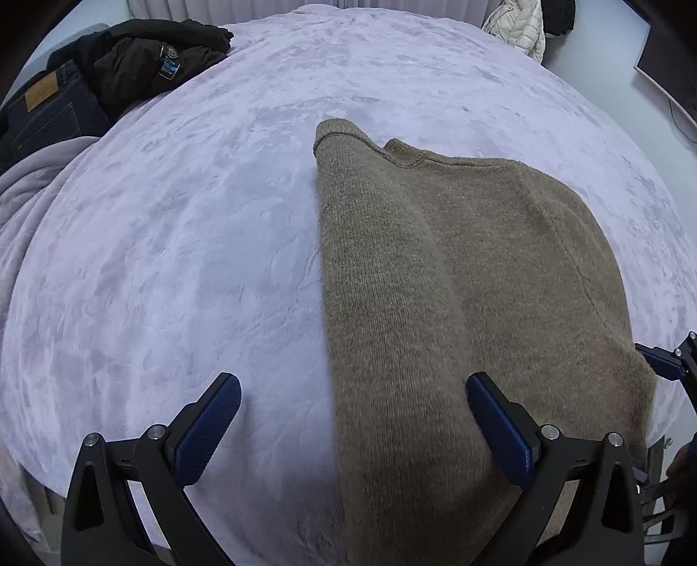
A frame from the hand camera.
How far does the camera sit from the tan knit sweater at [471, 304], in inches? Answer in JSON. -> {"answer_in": 4.8}
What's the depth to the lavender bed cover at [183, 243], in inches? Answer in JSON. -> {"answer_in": 6.9}
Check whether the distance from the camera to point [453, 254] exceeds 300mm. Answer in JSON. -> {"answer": false}
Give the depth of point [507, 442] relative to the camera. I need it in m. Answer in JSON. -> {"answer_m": 0.067}
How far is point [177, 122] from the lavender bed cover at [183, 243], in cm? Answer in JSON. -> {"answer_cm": 26.3}
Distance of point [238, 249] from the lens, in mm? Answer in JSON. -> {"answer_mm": 170}
